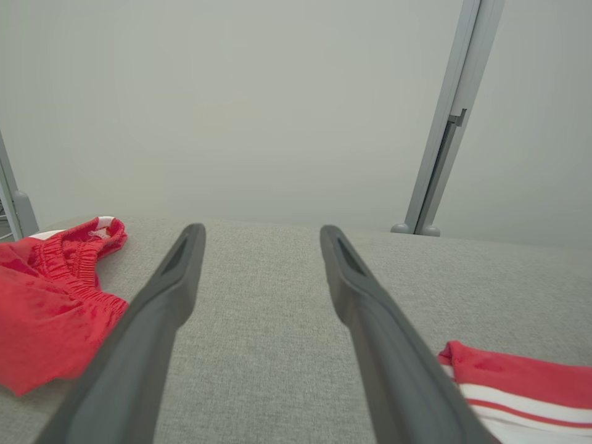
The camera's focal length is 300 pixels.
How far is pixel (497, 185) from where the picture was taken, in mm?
The camera is 690 mm from pixel (497, 185).
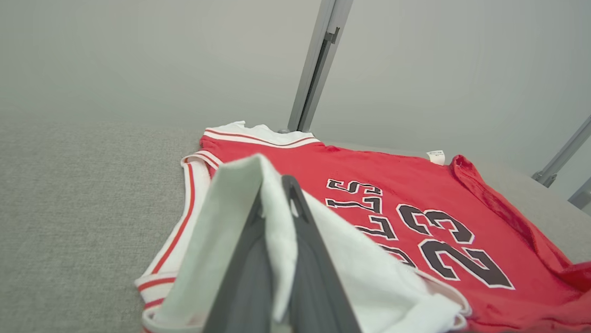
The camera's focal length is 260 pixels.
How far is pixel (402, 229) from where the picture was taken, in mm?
The camera is 260 mm from pixel (402, 229).
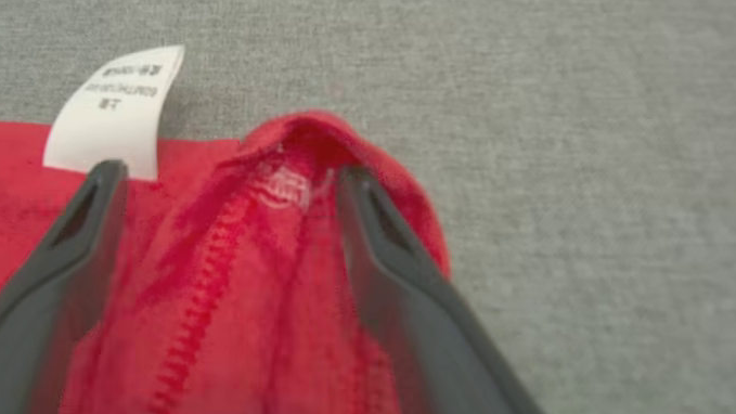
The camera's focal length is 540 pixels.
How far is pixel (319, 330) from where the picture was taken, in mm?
The camera is 103 mm from pixel (319, 330).
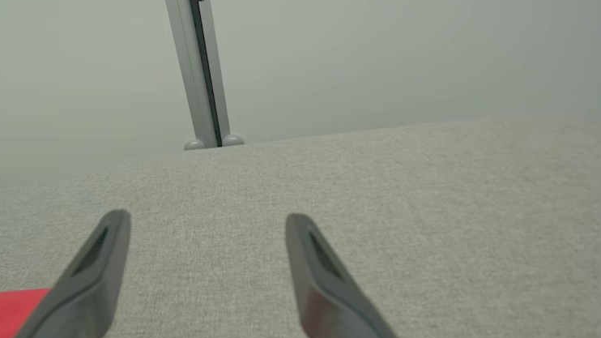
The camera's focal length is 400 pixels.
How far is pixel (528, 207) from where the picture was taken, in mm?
The camera is 296 mm from pixel (528, 207).
